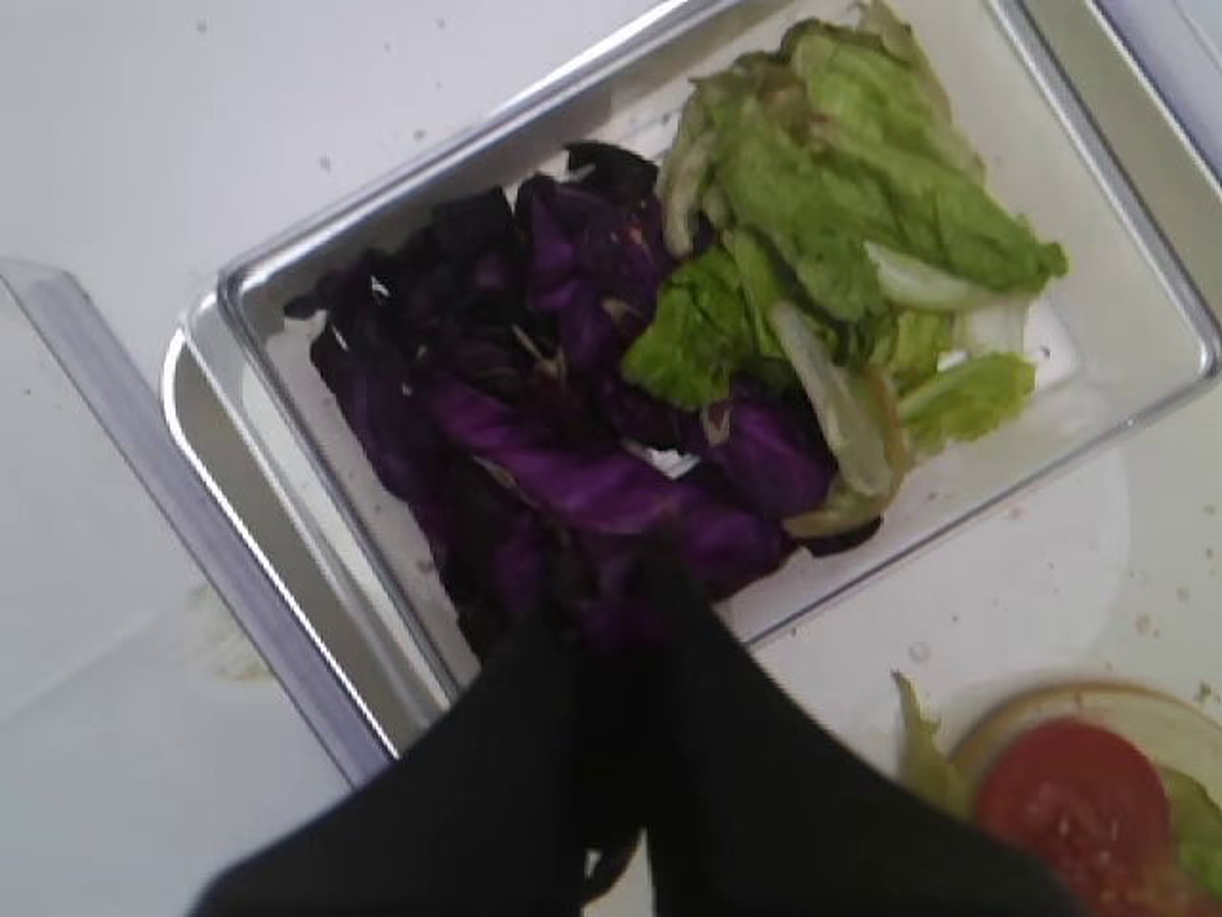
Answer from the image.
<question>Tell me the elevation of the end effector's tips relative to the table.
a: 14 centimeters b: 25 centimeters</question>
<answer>a</answer>
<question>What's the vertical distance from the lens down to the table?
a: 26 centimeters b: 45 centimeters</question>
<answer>a</answer>
